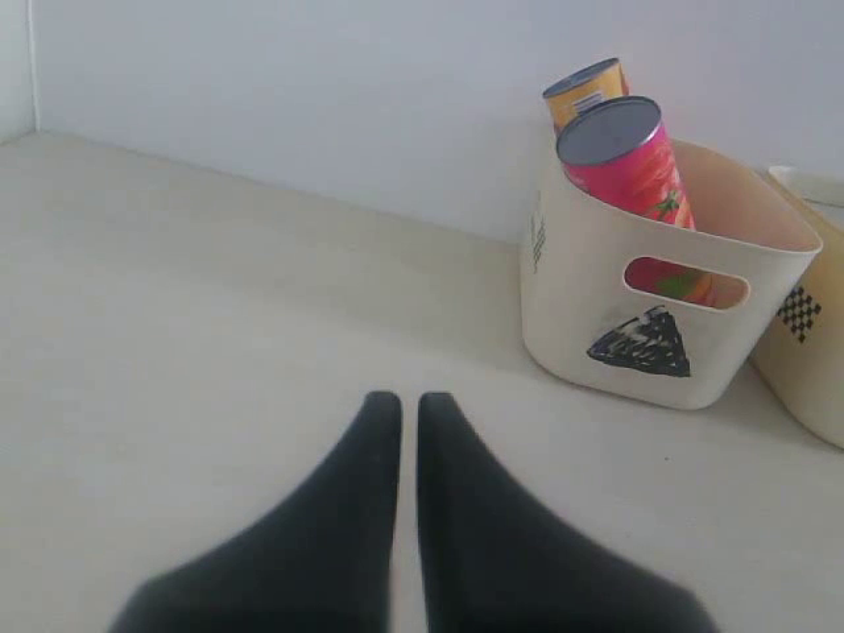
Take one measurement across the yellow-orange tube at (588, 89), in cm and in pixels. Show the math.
Actual span ~ 5.5 cm
Edge pixels: (550, 111), (621, 71)
Span in pixels = sqrt((621 - 550)**2 + (111 - 71)**2) = 81 px
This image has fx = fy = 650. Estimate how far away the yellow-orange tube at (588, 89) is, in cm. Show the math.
Depth = focal length * actual span / span in pixels = 650 * 5.5 / 81 = 44.1 cm
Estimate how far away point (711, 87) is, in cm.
56.0
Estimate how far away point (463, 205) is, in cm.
65.1
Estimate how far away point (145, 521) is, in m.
0.312
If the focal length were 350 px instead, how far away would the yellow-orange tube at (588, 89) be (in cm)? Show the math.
Depth = focal length * actual span / span in pixels = 350 * 5.5 / 81 = 23.8 cm
